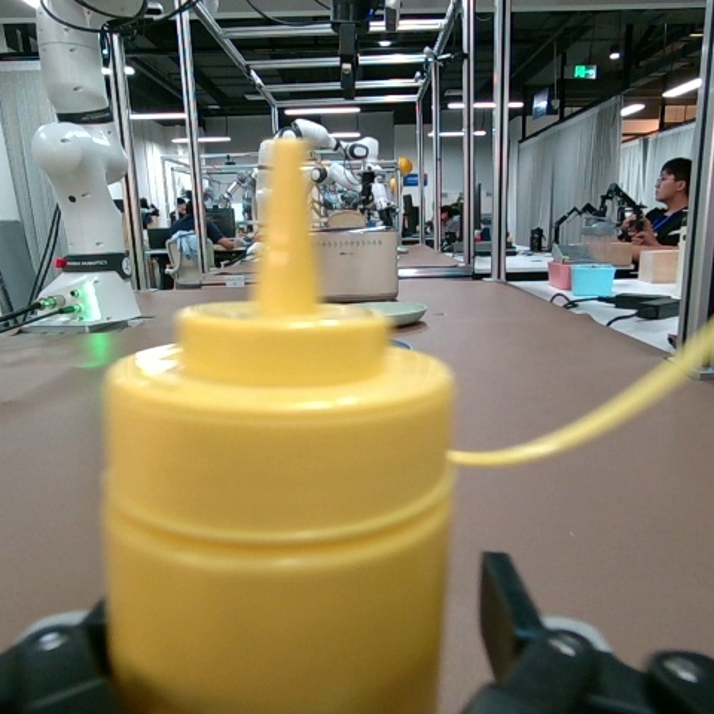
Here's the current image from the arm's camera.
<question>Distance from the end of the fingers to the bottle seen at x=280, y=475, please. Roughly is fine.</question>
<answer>9 centimetres</answer>
